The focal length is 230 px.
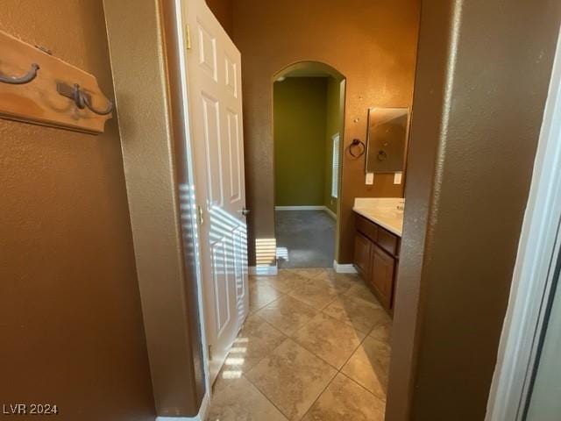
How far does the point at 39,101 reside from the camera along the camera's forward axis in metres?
0.58

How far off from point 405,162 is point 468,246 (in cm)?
214

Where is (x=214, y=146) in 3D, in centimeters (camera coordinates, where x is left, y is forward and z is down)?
(40, 140, -38)

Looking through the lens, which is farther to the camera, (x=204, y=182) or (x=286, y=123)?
(x=286, y=123)

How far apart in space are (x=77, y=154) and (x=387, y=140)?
2660 millimetres

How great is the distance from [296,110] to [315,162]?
1.45 metres

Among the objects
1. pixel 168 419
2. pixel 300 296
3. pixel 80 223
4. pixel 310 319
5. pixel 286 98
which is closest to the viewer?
pixel 80 223

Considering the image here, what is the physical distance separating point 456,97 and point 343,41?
2.28 m

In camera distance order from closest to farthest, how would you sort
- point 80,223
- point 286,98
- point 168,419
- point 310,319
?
point 80,223, point 168,419, point 310,319, point 286,98

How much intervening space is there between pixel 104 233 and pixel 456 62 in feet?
4.02

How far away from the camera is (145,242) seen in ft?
3.25

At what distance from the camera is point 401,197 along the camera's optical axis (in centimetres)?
274

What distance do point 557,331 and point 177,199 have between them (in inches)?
54.3

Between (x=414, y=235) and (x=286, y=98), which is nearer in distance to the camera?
(x=414, y=235)

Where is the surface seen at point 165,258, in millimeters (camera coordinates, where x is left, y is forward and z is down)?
(490, 997, 203)

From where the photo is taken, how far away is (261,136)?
2615 millimetres

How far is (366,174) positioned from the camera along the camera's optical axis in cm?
266

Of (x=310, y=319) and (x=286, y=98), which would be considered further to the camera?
(x=286, y=98)

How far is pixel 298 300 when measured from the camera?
2338 millimetres

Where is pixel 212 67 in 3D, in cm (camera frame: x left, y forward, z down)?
(40, 138, -83)

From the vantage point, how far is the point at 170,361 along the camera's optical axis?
3.62ft

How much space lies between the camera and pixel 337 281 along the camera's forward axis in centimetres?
271

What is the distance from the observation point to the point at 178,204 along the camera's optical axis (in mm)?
986
